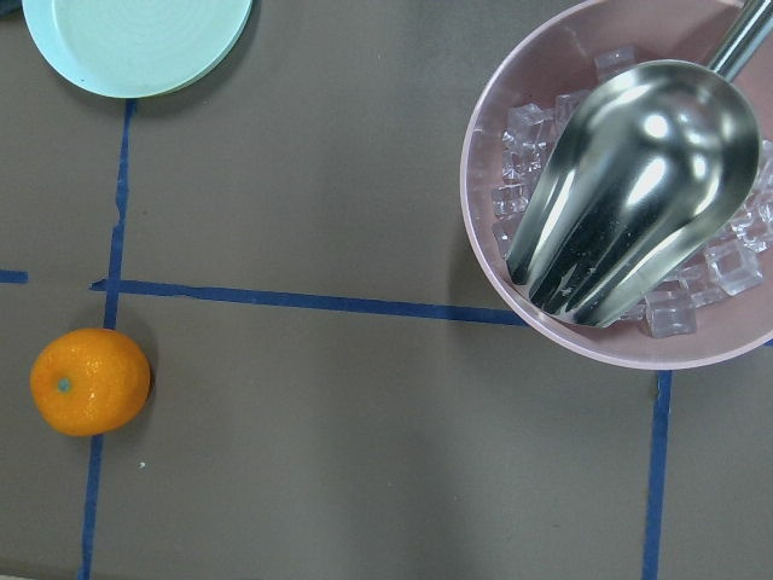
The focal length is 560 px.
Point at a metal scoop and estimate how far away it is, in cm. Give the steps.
Position in the image: (650, 169)
Endpoints: (593, 91), (724, 223)
Apparent size = sqrt((724 - 593)^2 + (223 - 91)^2) = 186 px
Real size: about 9.7 cm
Distance = focal length * real size / apparent size = 560 * 9.7 / 186 = 29.2 cm
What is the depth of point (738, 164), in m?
0.280
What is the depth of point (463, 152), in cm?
30.3
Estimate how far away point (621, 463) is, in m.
0.378
